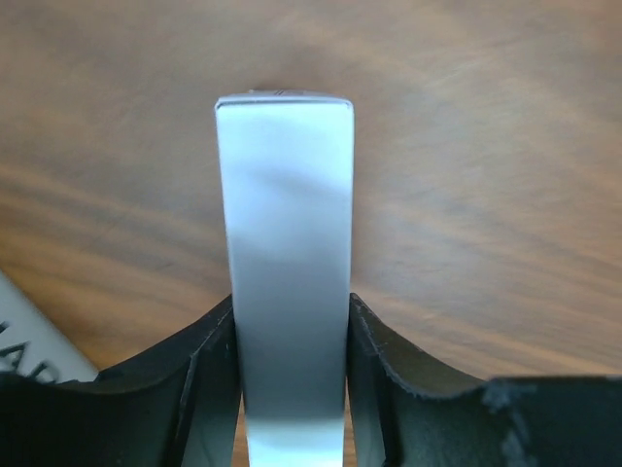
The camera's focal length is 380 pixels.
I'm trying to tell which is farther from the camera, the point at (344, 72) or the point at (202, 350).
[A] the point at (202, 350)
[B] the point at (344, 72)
B
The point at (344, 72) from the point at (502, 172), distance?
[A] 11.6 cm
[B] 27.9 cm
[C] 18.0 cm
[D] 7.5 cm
D
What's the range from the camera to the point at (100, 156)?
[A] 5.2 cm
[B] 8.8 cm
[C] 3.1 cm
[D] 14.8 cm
D
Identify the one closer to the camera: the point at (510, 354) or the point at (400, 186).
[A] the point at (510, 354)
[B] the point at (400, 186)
B
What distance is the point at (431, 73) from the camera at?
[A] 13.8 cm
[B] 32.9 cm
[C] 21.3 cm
A
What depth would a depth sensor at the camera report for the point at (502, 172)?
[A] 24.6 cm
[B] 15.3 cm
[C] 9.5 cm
B
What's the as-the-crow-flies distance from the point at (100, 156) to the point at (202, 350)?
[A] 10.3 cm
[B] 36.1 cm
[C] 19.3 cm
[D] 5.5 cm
A
